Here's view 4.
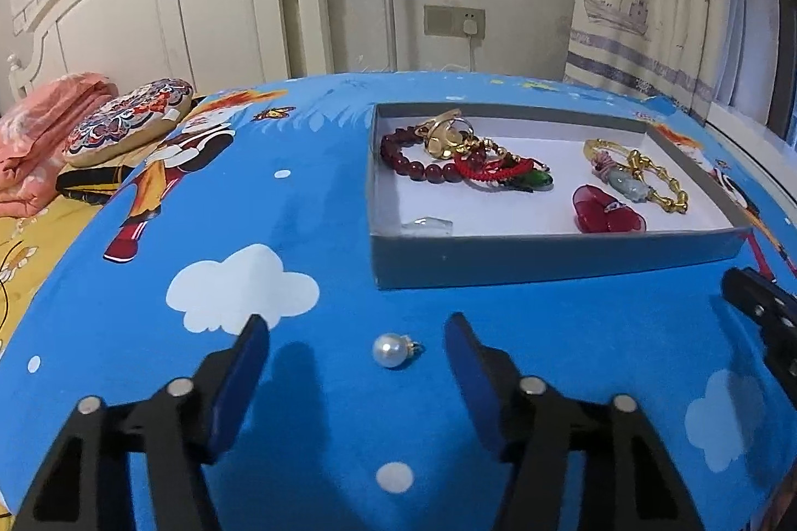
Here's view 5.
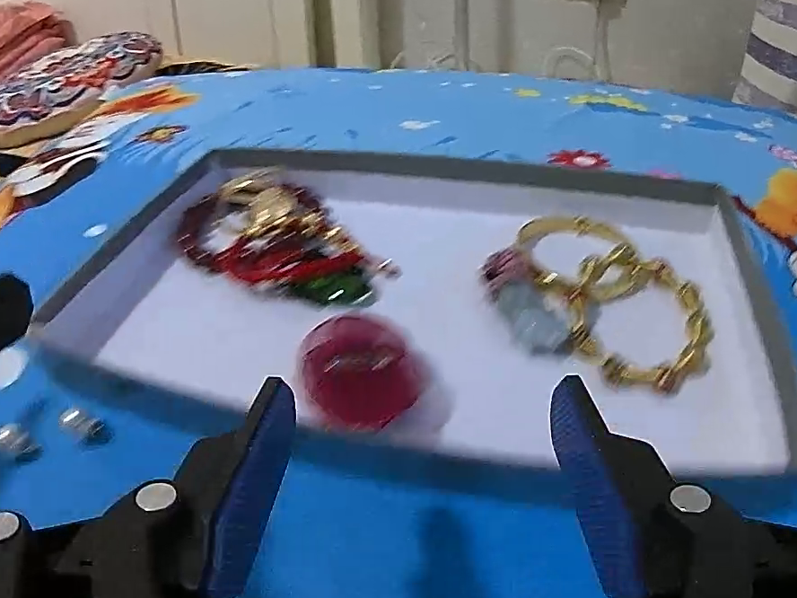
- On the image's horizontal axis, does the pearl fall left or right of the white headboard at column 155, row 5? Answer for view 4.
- right
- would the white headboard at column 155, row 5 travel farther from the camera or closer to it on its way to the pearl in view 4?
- closer
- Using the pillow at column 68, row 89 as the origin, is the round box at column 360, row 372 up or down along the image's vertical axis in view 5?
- down
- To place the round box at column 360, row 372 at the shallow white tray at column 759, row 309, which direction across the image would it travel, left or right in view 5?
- right
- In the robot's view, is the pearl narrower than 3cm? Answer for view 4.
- yes
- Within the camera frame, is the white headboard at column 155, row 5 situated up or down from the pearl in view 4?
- up
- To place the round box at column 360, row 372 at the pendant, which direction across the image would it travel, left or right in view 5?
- right
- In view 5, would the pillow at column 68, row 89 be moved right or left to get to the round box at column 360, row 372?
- right
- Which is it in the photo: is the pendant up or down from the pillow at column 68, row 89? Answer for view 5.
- down
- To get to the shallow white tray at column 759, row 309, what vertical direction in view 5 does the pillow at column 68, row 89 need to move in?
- down
